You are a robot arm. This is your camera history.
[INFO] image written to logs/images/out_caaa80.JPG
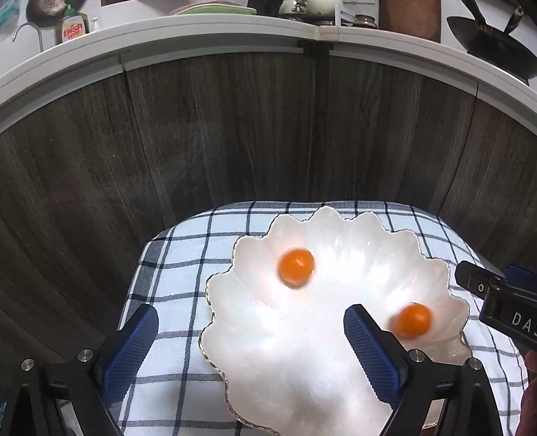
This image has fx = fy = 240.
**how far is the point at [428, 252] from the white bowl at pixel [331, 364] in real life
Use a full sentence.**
distance from the white bowl at pixel [331, 364] to the point at [428, 252] is roughly 25.7 centimetres

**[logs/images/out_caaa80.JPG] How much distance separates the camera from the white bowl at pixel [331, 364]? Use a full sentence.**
The z-distance from the camera to the white bowl at pixel [331, 364] is 20.7 centimetres.

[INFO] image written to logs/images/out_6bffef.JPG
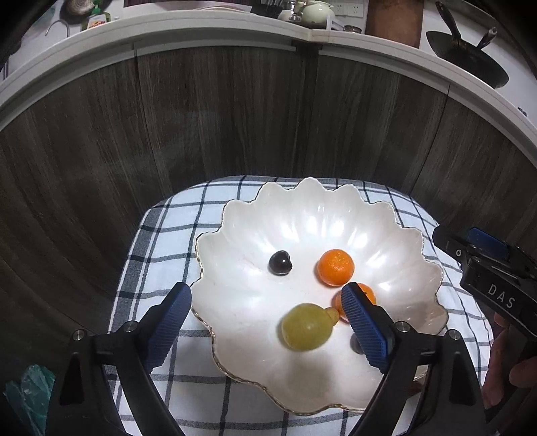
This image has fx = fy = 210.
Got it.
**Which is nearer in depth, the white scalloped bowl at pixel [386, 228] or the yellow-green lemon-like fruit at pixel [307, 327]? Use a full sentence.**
Of the white scalloped bowl at pixel [386, 228] and the yellow-green lemon-like fruit at pixel [307, 327], the one in front from the camera's view is the yellow-green lemon-like fruit.

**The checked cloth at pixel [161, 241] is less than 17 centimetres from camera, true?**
no

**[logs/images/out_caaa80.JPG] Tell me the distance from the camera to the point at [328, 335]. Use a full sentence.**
The point at [328, 335] appears at a camera distance of 23.3 centimetres.

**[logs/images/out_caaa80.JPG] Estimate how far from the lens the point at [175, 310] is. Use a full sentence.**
Relative to the camera, the point at [175, 310] sits at a depth of 25.6 centimetres.

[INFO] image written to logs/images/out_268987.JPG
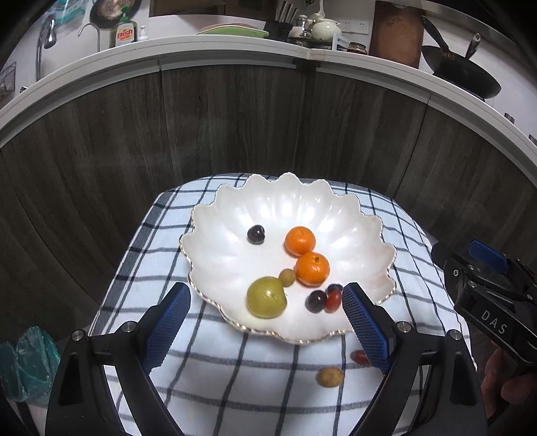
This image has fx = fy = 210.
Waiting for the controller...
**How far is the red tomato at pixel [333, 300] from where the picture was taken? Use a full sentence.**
Judging by eye, the red tomato at pixel [333, 300] is 23.2 centimetres from the camera.

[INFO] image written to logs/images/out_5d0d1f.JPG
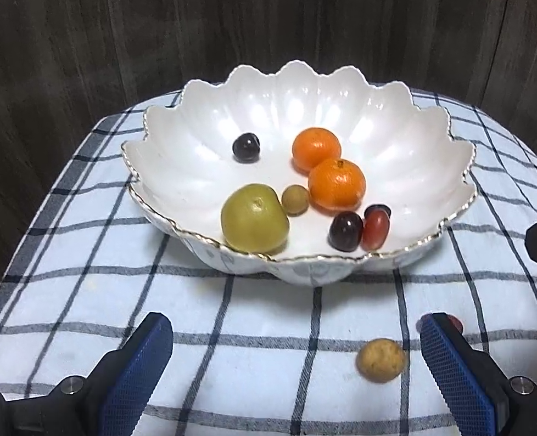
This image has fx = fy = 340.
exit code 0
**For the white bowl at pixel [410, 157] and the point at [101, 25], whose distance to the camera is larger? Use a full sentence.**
Comparing how far the white bowl at pixel [410, 157] and the point at [101, 25] are from the camera, the farther is the point at [101, 25].

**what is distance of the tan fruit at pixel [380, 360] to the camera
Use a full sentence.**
The distance from the camera to the tan fruit at pixel [380, 360] comes out to 16.8 centimetres.

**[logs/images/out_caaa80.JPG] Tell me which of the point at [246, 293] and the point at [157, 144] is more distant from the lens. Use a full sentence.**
Between the point at [246, 293] and the point at [157, 144], the one lying at greater depth is the point at [157, 144].

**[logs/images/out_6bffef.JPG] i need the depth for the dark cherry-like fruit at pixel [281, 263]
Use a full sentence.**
The picture puts the dark cherry-like fruit at pixel [281, 263] at a depth of 23.7 centimetres.

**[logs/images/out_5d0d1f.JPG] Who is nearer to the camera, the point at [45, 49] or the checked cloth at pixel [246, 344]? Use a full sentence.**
Comparing how far the point at [45, 49] and the checked cloth at pixel [246, 344] are from the camera, the nearer is the checked cloth at pixel [246, 344].

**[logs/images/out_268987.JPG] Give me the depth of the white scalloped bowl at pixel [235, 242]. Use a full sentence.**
The distance from the camera to the white scalloped bowl at pixel [235, 242] is 31.6 centimetres.

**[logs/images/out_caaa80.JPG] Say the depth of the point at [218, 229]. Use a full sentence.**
Along the camera's viewing axis, the point at [218, 229] is 37.0 centimetres out.

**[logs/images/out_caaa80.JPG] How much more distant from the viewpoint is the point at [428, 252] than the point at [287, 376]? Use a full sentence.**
The depth offset of the point at [428, 252] relative to the point at [287, 376] is 13.3 centimetres.

